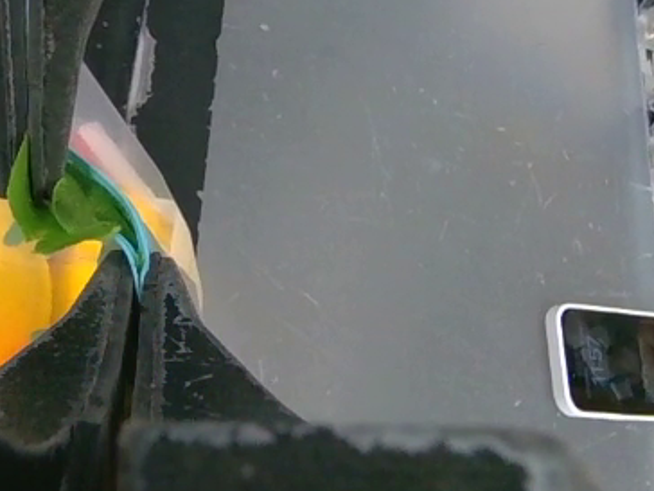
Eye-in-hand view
How much distance separates the camera from point [645, 403] (m)? A rough figure will do. Digits only.
0.60

How much distance separates the camera from point [545, 477] (m)? A rough figure will do. Digits only.
0.04

How much distance separates the camera from point [444, 321] (m)? A rough figure will do. Digits only.
0.54

How much distance separates the camera from point [640, 107] (m)? A rough figure will do. Digits only.
0.70

How much distance separates the camera from point [415, 13] (m)? A rough figure will do. Digits only.
0.59

How much distance separates the camera from point [466, 130] (m)? A rough figure will do. Digits only.
0.59

Measure point [640, 107] to point [394, 400], straight line. Report lengths in m. A rough figure will do. Digits only.
0.36

